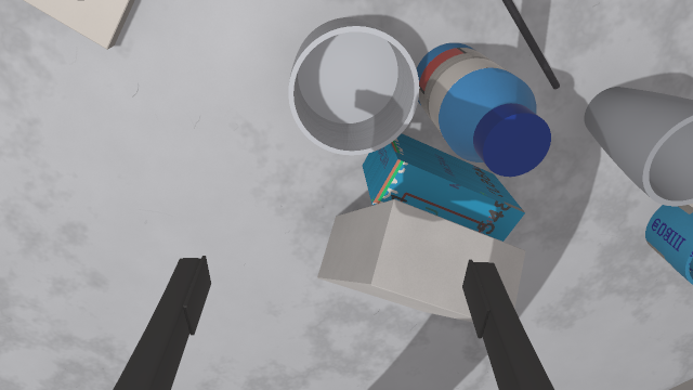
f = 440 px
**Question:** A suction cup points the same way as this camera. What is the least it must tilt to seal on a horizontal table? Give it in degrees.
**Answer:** Roughly 30°

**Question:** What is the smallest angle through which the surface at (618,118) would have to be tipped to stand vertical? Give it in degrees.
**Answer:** Roughly 9°

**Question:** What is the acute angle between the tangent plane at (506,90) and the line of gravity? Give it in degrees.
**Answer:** Roughly 26°

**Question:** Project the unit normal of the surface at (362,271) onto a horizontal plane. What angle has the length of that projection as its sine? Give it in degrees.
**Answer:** Roughly 90°

